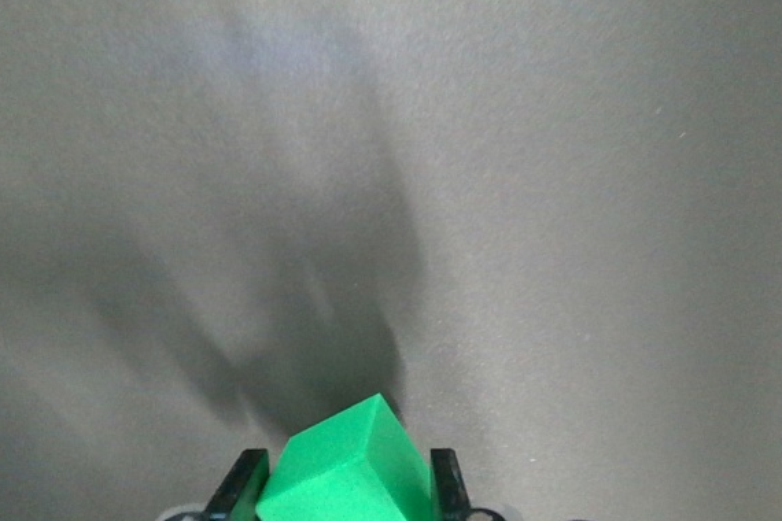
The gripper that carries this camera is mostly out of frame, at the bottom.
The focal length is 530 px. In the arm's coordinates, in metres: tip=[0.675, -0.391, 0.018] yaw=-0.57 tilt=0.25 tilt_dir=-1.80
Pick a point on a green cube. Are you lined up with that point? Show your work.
Green cube: at (347, 498)
Spot straight below the gripper: (349, 500)
Error right in the image ≈ 0.000 m
Error up in the image ≈ 0.021 m
Image right, in the arm's axes = (cos(yaw), sin(yaw)) = (cos(-0.57), sin(-0.57)) = (0.842, -0.540)
Image up, in the arm's axes = (-sin(yaw), cos(yaw)) = (0.540, 0.842)
Move = error right * image right + error up * image up = 0.000 * (0.842, -0.540) + 0.021 * (0.540, 0.842) = (0.011, 0.018) m
Goal = tip + move = (0.675, -0.391) + (0.011, 0.018) = (0.686, -0.373) m
Distance to move = sqrt(0.011^2 + 0.018^2) = 0.021 m
Lined up (within 0.02 m)? 0.021 >= 0.02, so no
